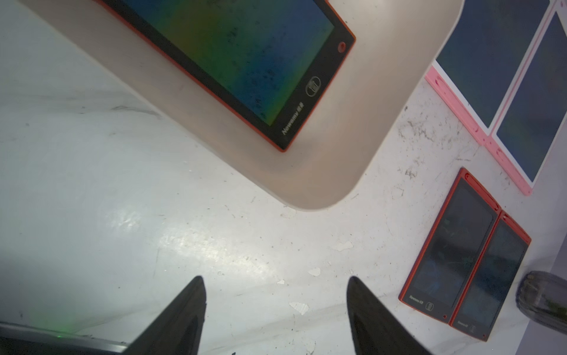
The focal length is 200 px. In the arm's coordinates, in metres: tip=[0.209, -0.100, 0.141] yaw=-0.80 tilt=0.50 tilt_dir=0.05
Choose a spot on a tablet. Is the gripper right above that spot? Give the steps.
Tablet: at (262, 53)
Where the gripper would land: (239, 214)
Error right in the image ≈ 0.024 m
Error up in the image ≈ 0.150 m
Image right, in the arm's axes = (cos(yaw), sin(yaw)) = (cos(-0.80), sin(-0.80)) = (0.697, -0.717)
Image up, in the arm's axes = (-sin(yaw), cos(yaw)) = (0.717, 0.697)
Move = error right × image right + error up × image up = 0.024 × (0.697, -0.717) + 0.150 × (0.717, 0.697) = (0.124, 0.087) m
Target = tip + move = (0.209, -0.100) + (0.124, 0.087) = (0.333, -0.013) m
Length of the move = √(0.124² + 0.087²) = 0.151 m
Lined up (within 0.02 m)? 0.151 ≥ 0.02, so no
